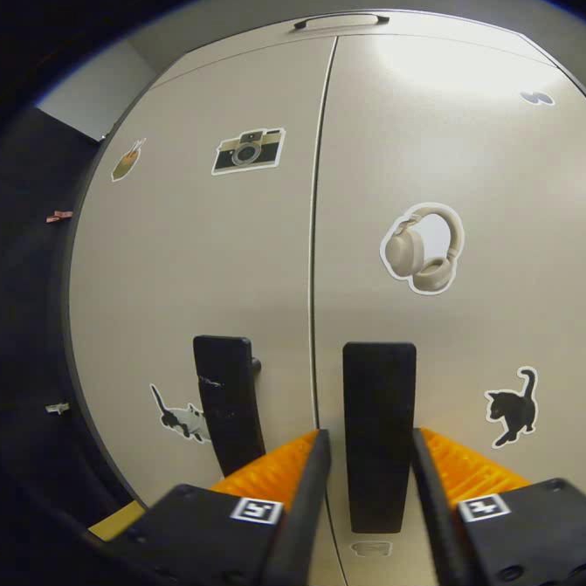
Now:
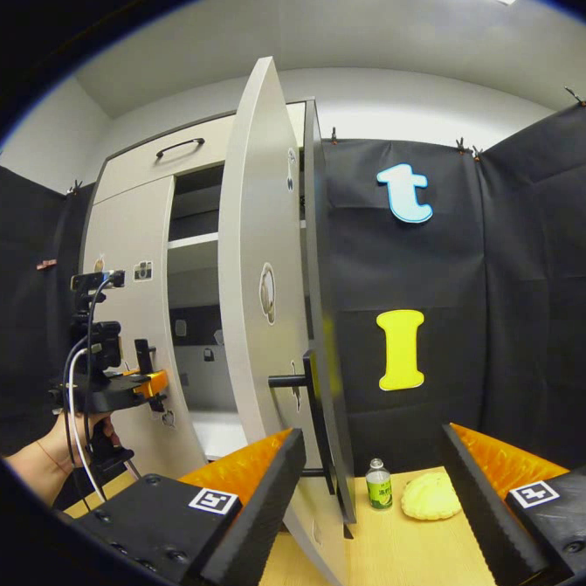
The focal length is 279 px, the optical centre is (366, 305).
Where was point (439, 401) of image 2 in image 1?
hidden
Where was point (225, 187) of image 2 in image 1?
moved
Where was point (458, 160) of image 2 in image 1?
hidden
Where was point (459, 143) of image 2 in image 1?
hidden
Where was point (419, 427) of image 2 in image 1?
hidden
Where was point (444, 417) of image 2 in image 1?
hidden
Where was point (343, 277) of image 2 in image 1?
hidden
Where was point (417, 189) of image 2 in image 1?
hidden
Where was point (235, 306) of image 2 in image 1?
moved
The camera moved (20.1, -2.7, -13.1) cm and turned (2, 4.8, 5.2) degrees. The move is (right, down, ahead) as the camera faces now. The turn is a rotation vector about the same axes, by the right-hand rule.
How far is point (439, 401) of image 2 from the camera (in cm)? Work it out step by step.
Match in image 1: hidden, so can't triangulate
Estimated depth ≈ 85.1 cm
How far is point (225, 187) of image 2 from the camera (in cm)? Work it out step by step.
Match in image 1: it moved, so can't triangulate
Estimated depth ≈ 14.3 cm
